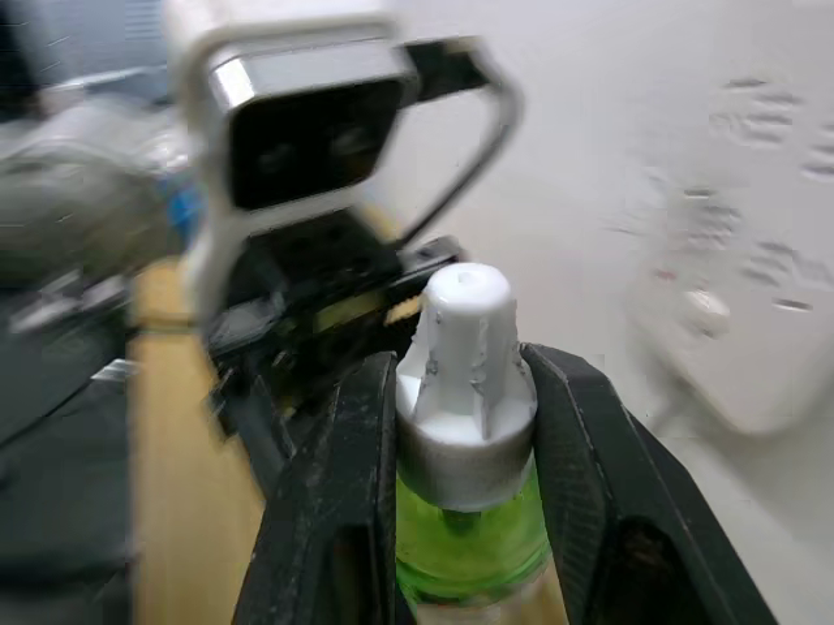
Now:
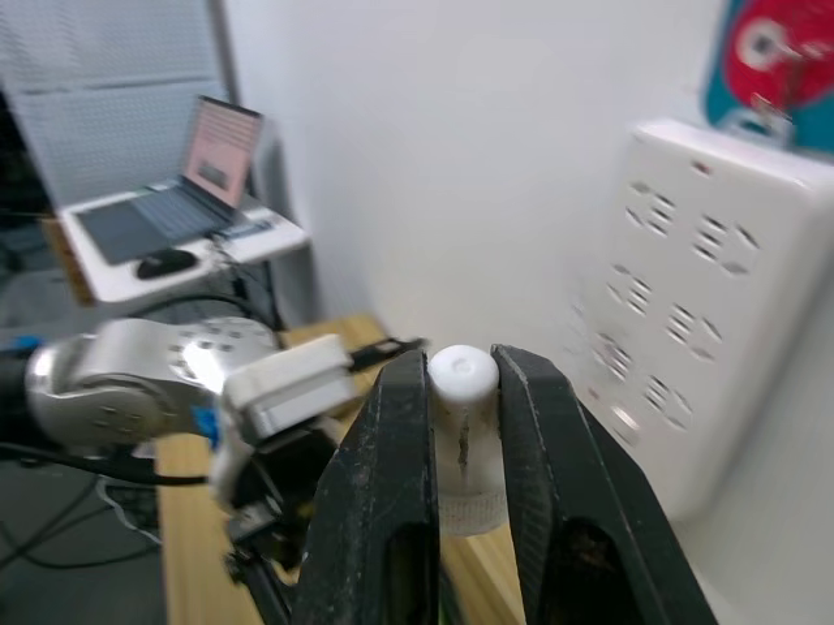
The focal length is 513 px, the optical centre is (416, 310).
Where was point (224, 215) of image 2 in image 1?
hidden
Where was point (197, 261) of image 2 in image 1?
hidden
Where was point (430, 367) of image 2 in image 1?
on the gripper
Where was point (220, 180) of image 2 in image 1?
hidden
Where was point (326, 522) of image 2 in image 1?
on the gripper
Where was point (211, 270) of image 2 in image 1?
hidden
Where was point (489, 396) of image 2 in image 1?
on the gripper
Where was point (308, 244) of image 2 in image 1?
hidden
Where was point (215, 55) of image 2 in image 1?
out of view
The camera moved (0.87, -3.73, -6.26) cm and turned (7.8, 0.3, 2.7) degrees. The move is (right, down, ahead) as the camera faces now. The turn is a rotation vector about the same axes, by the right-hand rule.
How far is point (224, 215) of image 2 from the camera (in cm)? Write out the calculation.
Same point in image 1: hidden, so can't triangulate
Estimated depth ≈ 96.8 cm
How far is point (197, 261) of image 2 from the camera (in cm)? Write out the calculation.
Same point in image 1: hidden, so can't triangulate
Estimated depth ≈ 85.2 cm
